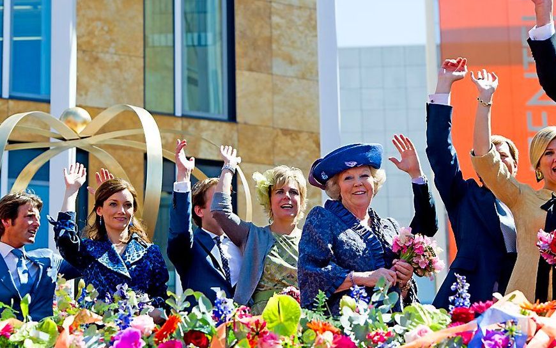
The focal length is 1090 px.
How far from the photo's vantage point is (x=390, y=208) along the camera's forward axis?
33.3m

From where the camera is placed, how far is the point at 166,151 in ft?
25.6

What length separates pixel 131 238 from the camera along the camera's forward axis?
5.24m

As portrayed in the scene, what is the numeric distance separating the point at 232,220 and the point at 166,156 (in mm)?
2616

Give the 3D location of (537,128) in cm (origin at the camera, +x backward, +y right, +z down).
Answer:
(-1137, 271, -48)

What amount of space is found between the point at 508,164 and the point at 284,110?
6.85m

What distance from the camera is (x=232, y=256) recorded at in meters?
5.38

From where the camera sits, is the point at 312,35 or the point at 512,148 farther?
the point at 312,35

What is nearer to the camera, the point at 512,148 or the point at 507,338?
the point at 507,338

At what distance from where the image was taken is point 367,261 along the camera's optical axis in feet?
14.3

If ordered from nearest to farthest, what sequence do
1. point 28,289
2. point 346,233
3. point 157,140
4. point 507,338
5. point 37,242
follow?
point 507,338 → point 346,233 → point 28,289 → point 157,140 → point 37,242

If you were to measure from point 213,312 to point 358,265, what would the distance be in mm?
1270

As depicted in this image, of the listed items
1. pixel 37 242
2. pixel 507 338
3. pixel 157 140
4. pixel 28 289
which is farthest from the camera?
pixel 37 242

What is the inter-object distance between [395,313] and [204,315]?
554 mm

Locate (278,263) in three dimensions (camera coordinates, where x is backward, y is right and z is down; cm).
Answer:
(-513, 0, 42)

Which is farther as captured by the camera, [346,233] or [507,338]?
[346,233]

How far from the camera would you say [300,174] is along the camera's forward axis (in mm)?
5288

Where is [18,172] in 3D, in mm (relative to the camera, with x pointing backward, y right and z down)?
(-10626, -2530, -16)

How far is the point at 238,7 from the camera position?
11627mm

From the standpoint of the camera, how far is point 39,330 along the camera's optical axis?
10.8 ft

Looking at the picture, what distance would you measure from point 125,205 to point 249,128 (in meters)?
6.22

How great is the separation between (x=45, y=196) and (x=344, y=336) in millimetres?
8030

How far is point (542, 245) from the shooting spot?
3.88 metres
